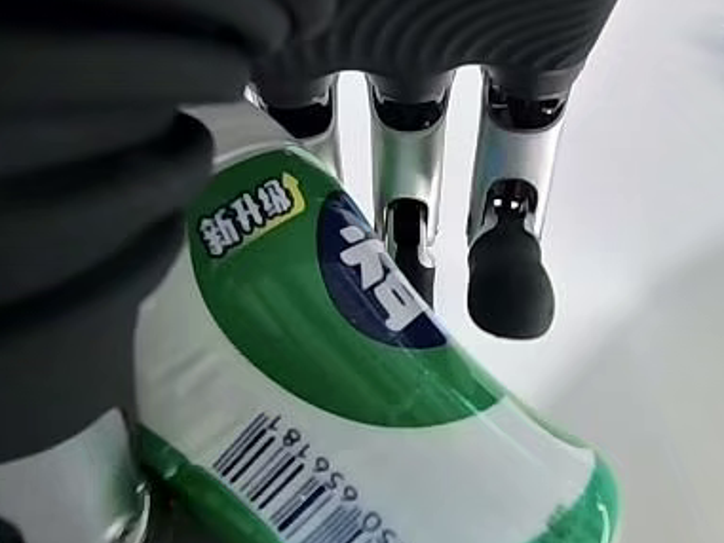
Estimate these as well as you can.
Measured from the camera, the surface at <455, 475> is 7.7 centimeters away.
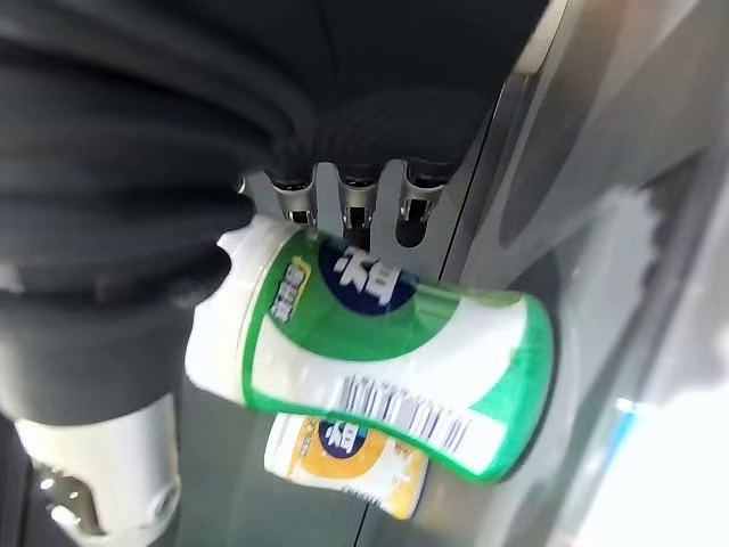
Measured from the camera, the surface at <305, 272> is 10.8 centimeters away.
